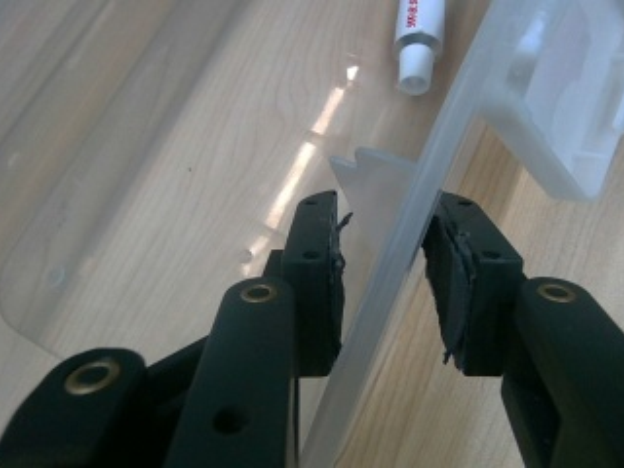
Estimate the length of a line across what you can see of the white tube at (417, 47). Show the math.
Real size ≈ 2.0 cm
Edge pixels: (394, 47), (441, 47)
Size in the image = 441 − 394 = 47 px
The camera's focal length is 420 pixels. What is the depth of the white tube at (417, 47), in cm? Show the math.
Depth = focal length × real size / size in the image = 420 × 2.0 / 47 = 17.9 cm
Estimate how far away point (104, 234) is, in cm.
19.2
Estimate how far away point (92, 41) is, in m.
0.227
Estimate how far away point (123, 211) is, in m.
0.194
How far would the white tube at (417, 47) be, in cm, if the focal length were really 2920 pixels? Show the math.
Depth = focal length × real size / size in the image = 2920 × 2.0 / 47 = 124.3 cm
